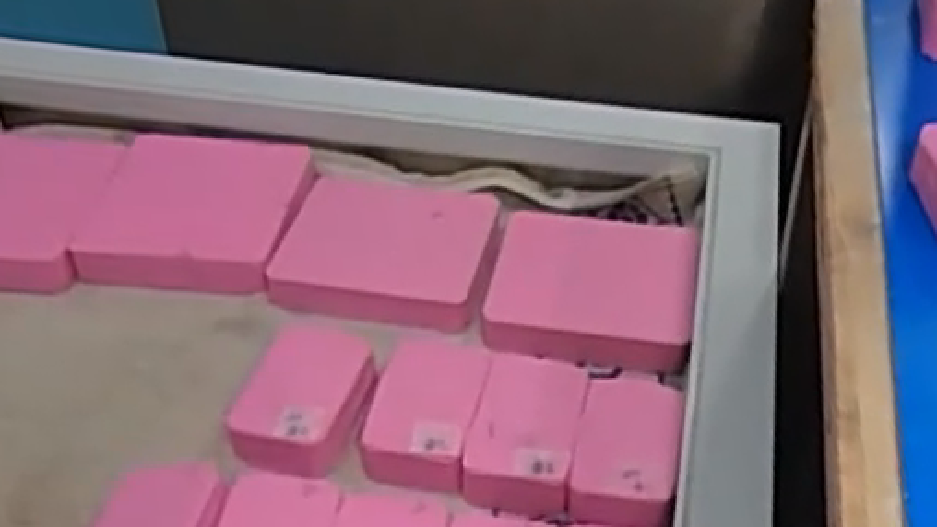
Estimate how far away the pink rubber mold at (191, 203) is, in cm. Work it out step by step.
Edge pixels: (78, 275), (308, 151)
Actual size ≈ 14.2 cm
Size in the image = √((308 − 78)² + (275 − 151)²) = 261 px
Focal length ≈ 1190 px
Depth = focal length × actual size ÷ size in the image = 1190 × 14.2 ÷ 261 = 64.7 cm
